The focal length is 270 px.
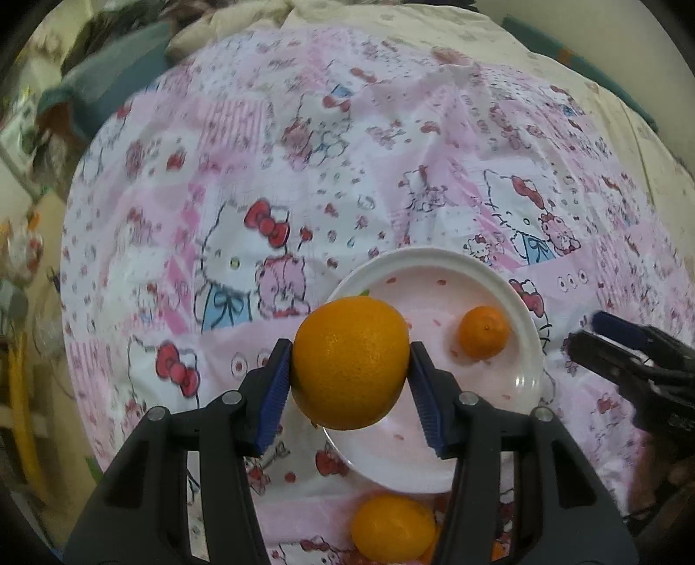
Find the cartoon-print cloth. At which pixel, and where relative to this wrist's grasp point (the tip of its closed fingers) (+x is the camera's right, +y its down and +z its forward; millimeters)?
[304, 165], offset (-51, -165, 156)

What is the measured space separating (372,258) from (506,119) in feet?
1.072

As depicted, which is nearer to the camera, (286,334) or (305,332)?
(305,332)

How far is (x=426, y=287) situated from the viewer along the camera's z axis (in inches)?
9.00

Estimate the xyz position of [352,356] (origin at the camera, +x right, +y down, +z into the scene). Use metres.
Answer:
(0.001, 0.029, 0.097)

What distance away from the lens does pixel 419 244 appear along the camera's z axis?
0.808 feet

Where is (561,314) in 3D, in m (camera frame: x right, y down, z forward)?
(0.222, 0.037, 0.214)

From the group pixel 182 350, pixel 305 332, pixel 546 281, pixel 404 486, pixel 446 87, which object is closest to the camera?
pixel 305 332

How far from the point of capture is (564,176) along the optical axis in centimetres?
27.8

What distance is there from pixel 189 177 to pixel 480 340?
33.6 centimetres

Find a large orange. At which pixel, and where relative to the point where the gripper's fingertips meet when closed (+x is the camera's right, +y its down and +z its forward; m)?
(350,362), offset (0.001, -0.004, -0.034)

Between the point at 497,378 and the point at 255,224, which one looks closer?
the point at 497,378

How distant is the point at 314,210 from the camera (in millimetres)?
246

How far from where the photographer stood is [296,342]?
108 millimetres

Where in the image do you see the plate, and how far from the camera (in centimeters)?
(519, 304), 20.7 centimeters

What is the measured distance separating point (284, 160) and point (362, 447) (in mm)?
303

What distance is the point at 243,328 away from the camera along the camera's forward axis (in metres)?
0.196

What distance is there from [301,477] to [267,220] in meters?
0.223

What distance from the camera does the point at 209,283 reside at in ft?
0.686

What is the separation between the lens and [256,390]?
0.081 metres
